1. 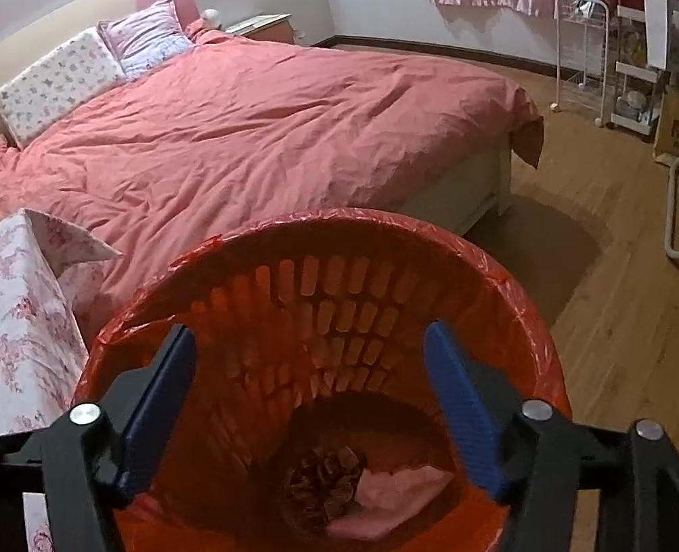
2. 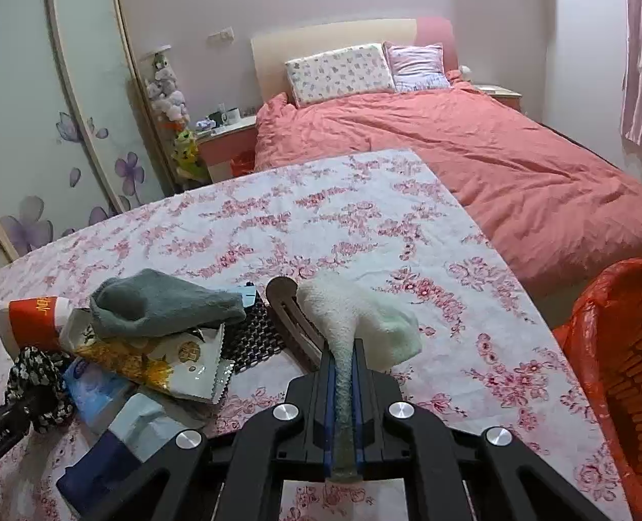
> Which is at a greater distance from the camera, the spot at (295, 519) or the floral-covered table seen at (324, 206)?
floral-covered table seen at (324, 206)
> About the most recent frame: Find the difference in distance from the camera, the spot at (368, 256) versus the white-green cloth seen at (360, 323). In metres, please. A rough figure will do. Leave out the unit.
0.14
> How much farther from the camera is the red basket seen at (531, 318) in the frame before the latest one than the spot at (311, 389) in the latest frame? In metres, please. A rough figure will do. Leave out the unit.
0.11
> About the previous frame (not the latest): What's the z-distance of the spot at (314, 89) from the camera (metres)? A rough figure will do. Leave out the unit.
1.10
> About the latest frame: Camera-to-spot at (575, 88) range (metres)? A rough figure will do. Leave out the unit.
1.72
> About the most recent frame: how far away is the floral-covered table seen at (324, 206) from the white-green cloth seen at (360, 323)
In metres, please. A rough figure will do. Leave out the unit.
0.23
